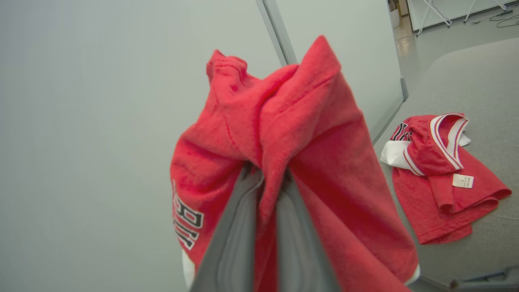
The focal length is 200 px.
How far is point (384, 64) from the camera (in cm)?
116.1
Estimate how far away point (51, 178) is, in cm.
33.0
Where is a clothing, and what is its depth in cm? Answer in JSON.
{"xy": [442, 206], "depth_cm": 34.8}
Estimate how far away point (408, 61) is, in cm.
249.1
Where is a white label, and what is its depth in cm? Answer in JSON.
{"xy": [462, 181], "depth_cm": 36.3}
